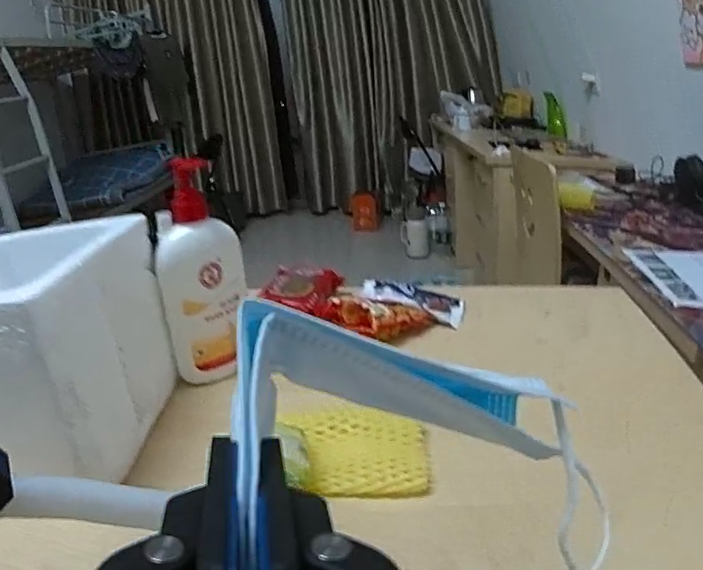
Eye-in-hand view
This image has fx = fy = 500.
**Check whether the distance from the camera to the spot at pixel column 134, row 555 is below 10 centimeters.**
yes

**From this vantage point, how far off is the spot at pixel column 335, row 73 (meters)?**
3.339 meters

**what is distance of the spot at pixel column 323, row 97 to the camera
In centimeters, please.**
345.1 centimeters

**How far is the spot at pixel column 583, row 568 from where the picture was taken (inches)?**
9.1 inches

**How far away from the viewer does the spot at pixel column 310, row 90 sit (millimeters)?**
3432 millimeters

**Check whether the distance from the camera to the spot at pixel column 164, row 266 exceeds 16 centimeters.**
yes

